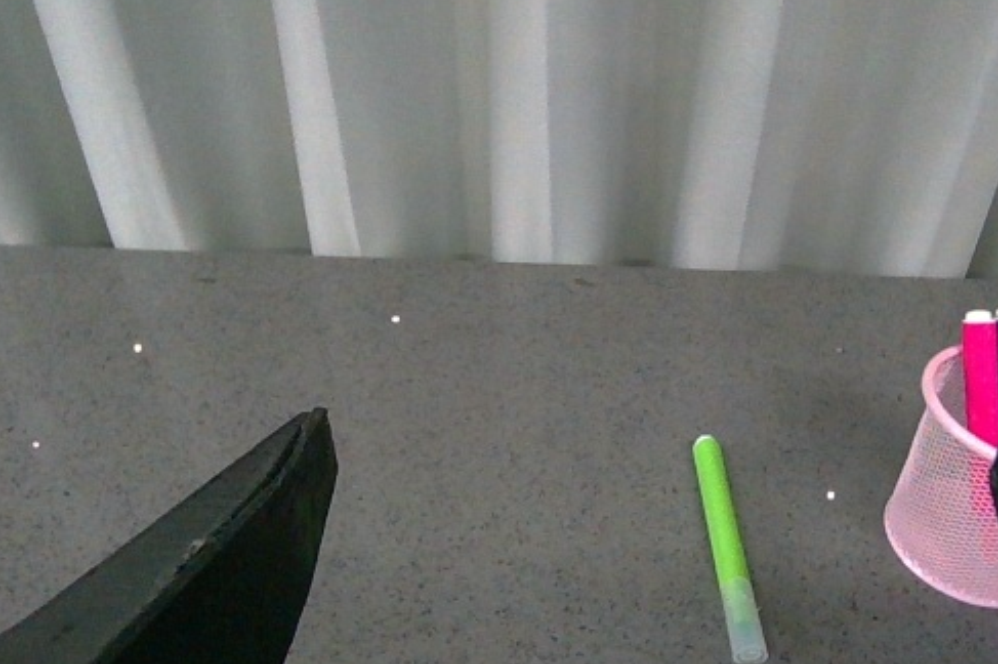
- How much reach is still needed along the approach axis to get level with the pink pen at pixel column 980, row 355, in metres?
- The gripper's remaining advance to be level with the pink pen at pixel column 980, row 355 is 0.212 metres.
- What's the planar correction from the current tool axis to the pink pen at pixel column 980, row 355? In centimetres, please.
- In gripper coordinates, pointing the fingers straight at the pink pen at pixel column 980, row 355 calls for a shift of 16.5 centimetres to the right and 13.9 centimetres down.
